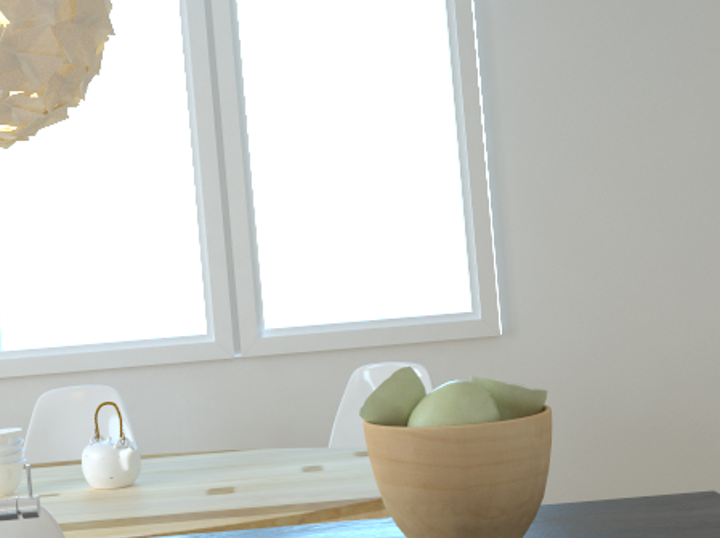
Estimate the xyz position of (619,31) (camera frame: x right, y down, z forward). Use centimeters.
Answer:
(93, -86, 519)

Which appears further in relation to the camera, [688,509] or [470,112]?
[470,112]

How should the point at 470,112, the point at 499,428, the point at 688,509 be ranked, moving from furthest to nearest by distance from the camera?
the point at 470,112 → the point at 688,509 → the point at 499,428

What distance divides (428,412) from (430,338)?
3.61 m

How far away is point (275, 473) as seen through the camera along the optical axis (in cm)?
352

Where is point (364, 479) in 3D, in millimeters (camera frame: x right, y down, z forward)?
(9, 492, 3339)

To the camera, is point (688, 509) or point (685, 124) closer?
point (688, 509)

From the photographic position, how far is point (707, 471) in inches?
206

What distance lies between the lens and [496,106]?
16.9 ft

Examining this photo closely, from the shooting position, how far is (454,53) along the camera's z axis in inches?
202

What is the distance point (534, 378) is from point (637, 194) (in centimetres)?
76

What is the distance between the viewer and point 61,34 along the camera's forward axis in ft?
10.3

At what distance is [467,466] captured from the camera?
1480mm

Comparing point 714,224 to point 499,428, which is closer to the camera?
point 499,428

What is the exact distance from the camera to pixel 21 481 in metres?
3.69

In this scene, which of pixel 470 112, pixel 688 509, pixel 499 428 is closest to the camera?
pixel 499 428

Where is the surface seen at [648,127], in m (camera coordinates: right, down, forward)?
(1.03, -0.51, 5.21)

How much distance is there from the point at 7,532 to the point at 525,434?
3.95ft

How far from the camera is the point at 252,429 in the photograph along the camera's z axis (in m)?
5.11

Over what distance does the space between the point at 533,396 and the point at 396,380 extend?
0.48ft

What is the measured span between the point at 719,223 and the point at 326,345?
4.86 feet

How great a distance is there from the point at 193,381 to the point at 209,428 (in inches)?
7.0

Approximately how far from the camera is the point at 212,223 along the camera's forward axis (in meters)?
5.04
